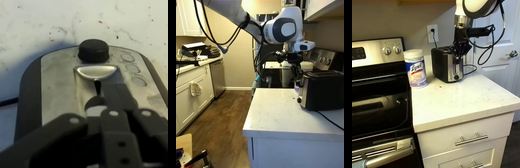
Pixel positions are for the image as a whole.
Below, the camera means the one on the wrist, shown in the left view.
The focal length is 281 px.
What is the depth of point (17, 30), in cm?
28.8
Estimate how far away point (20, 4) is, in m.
0.273
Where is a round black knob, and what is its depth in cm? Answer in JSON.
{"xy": [94, 50], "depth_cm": 25.3}
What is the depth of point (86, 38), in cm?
29.6
